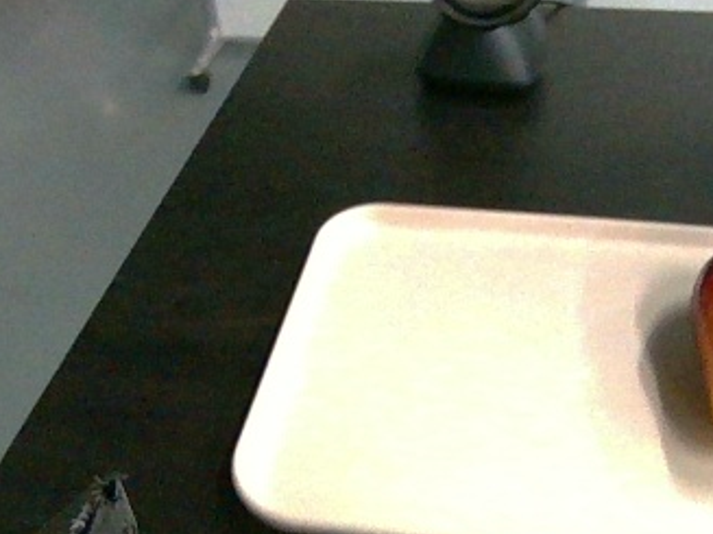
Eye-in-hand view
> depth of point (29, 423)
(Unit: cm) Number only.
42.1
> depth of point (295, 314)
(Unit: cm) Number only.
44.8
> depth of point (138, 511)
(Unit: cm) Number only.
38.0
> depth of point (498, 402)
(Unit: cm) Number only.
40.8
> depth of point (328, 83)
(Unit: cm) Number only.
65.3
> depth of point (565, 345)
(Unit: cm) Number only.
43.2
